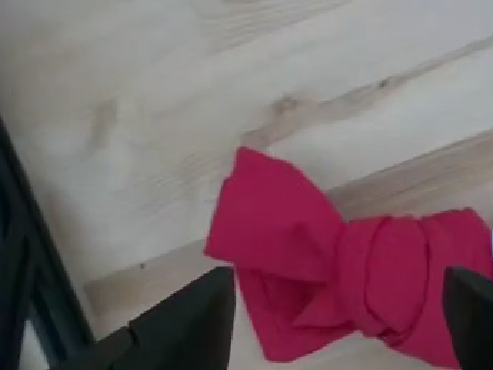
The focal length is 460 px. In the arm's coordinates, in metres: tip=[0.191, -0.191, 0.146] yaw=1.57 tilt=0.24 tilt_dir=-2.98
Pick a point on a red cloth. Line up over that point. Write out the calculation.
Red cloth: pixel (336, 277)
Going straight down, the gripper lands at: (332, 222)
Error right in the image ~ 0.002 m
Error up in the image ~ -0.027 m
Image right, in the arm's axes = (cos(yaw), sin(yaw)) = (cos(1.57), sin(1.57)) = (0.001, 1.000)
Image up, in the arm's axes = (-sin(yaw), cos(yaw)) = (-1.000, 0.001)
Move = error right * image right + error up * image up = 0.002 * (0.001, 1.000) + (-0.027) * (-1.000, 0.001) = (0.027, 0.002) m
Target = tip + move = (0.191, -0.191) + (0.027, 0.002) = (0.218, -0.189) m
Distance to move = sqrt(0.027**2 + 0.002**2) = 0.027 m
Lined up before moving (within 0.02 m)? 0.027 >= 0.02, so no
